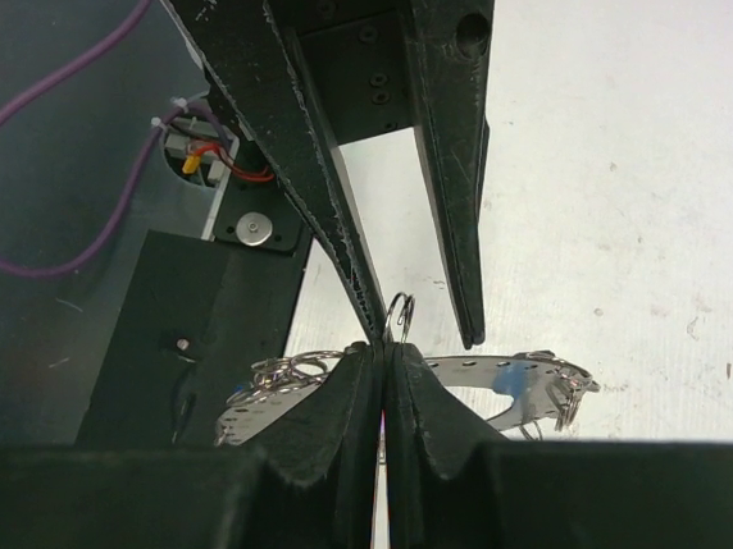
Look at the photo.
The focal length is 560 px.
How far is the spot at pixel column 197, row 337 from where the picture was taken (m)? Leave out the unit. -> 0.435
How far is the spot at pixel column 524, row 187 from where the picture was taken (m)? Leave out the unit. -> 0.478
How far is the spot at pixel column 54, row 289 from where the picture was taken (m)? Leave out the unit. -> 0.453
How far is the spot at pixel column 690, row 319 from where the picture was taken (m)? Leave out the unit. -> 0.435
How far is the spot at pixel column 709, row 406 from where the picture was taken (m)? Leave out the unit. -> 0.412
